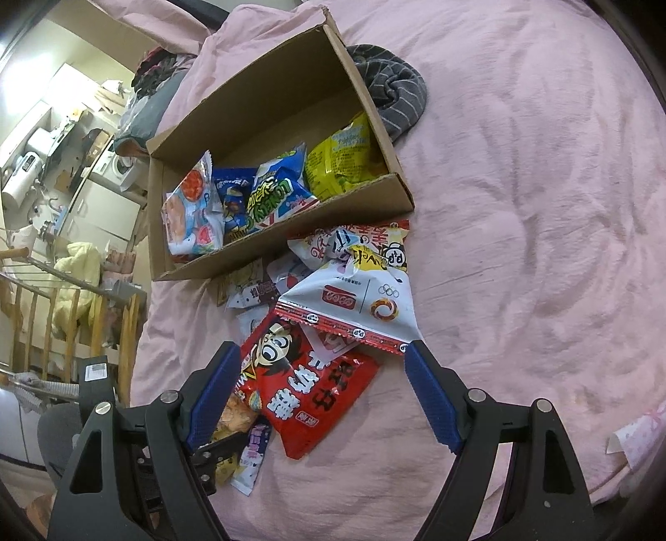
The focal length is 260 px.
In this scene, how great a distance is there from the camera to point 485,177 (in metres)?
0.182

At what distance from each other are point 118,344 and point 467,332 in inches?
88.54

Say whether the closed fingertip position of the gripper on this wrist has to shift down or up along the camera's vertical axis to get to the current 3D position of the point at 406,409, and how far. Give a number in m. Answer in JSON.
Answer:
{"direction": "down", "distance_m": 0.059}

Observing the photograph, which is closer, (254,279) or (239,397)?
(239,397)

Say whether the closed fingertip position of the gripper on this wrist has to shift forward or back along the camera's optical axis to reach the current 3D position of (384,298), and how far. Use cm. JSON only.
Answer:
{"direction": "forward", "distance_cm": 2.2}

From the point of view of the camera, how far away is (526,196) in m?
0.160

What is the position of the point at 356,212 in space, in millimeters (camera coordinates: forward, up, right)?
(180, 46, 24)

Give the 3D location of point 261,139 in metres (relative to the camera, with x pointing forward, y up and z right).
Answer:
(0.302, 0.185, -0.082)

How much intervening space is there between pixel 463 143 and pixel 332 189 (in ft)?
0.466

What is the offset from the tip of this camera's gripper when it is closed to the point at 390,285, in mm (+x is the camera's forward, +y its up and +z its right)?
(24, 31, 40)

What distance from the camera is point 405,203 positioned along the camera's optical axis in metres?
0.191

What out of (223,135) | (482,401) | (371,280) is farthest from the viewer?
(223,135)

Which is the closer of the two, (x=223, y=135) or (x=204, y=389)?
(x=204, y=389)

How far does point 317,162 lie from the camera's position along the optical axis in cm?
22.2

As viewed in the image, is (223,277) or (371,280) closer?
(371,280)

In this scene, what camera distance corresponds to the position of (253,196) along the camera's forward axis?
226mm

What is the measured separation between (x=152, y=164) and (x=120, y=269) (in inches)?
85.27

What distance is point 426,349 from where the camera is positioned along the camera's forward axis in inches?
3.87

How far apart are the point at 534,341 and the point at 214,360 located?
0.637 ft

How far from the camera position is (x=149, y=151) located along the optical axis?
27.0 centimetres

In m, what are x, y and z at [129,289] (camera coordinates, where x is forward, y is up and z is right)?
(1.353, -0.083, -1.286)

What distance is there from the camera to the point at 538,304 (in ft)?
0.435

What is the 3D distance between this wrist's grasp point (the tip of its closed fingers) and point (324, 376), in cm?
6.6

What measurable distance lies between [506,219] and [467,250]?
0.047m

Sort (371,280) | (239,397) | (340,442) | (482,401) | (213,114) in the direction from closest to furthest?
(482,401) → (371,280) → (340,442) → (239,397) → (213,114)

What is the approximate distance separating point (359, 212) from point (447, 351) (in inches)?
4.66

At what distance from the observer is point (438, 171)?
8.19 inches
